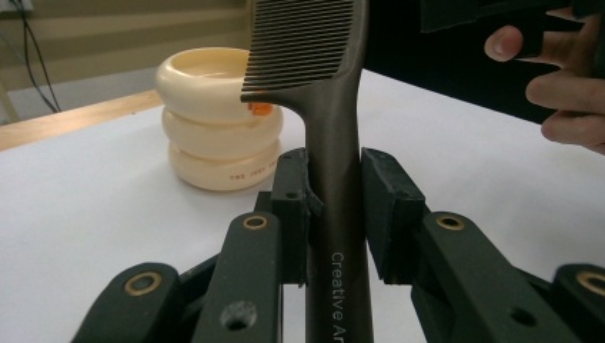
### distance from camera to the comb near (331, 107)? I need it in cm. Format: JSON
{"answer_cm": 9.8}

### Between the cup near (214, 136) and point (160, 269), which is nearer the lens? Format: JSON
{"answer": "point (160, 269)"}

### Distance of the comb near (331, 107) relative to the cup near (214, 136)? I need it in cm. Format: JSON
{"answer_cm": 15.6}

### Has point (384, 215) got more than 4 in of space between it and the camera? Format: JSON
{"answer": false}

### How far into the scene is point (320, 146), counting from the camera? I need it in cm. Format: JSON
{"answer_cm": 9.4}

